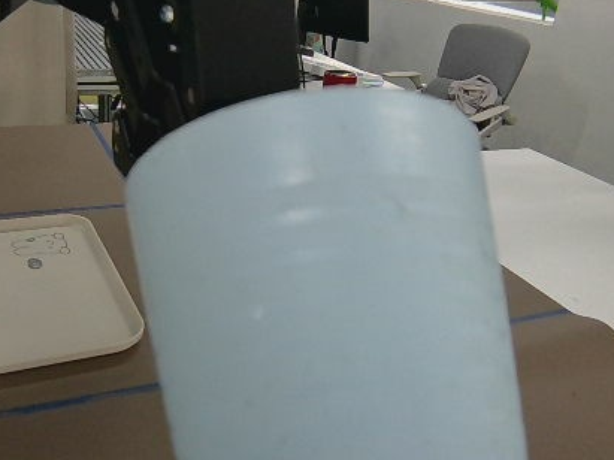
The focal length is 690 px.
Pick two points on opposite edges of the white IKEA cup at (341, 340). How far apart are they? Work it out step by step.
Physical size: about 8.1 cm
Edge pixels: (158, 371), (506, 313)
Size in the image = sqrt((506 - 158)^2 + (371 - 313)^2) = 353 px
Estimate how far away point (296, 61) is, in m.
0.18
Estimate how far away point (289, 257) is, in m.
0.14
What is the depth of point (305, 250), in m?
0.14
